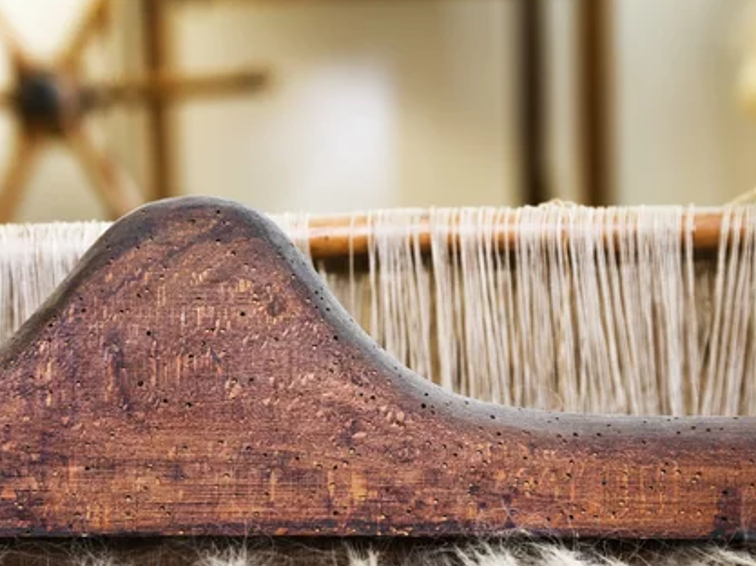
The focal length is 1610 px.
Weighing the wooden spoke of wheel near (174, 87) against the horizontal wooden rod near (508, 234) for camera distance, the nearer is the horizontal wooden rod.
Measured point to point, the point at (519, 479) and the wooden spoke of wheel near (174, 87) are 160.3 centimeters apart.
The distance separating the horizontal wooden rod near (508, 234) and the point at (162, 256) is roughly 24.9 centimeters.
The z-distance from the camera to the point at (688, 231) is 111.9 centimeters.
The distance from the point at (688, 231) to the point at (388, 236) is 20.8 centimeters.
